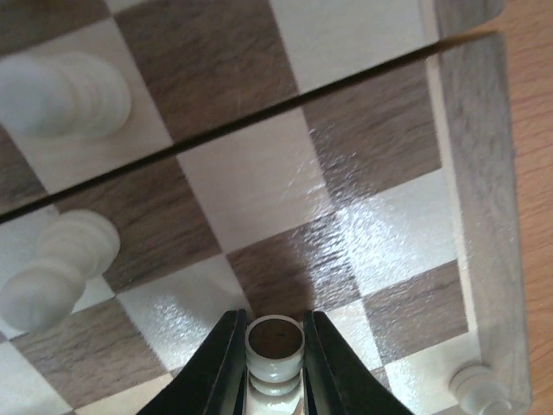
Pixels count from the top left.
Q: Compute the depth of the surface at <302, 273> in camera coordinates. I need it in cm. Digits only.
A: 9
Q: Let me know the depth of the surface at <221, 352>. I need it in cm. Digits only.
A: 7
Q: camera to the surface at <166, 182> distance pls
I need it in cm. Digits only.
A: 8
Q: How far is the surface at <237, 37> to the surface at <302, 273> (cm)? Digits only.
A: 6
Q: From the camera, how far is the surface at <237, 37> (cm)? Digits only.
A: 7
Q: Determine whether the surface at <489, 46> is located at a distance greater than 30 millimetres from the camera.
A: Yep
